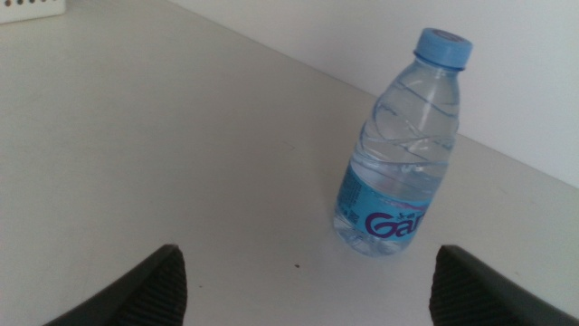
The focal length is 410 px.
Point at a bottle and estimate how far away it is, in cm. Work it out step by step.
Pixel: (403, 144)
Edges: (363, 126), (448, 159)
Span in the image = √((448 - 363)² + (159 - 126)²) = 91 px
True span ≈ 6.1 cm
Depth = focal length × true span / span in the image = 410 × 6.1 / 91 = 27.5 cm
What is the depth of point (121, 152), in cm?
35.7
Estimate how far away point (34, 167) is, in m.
0.317
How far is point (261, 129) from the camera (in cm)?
44.9
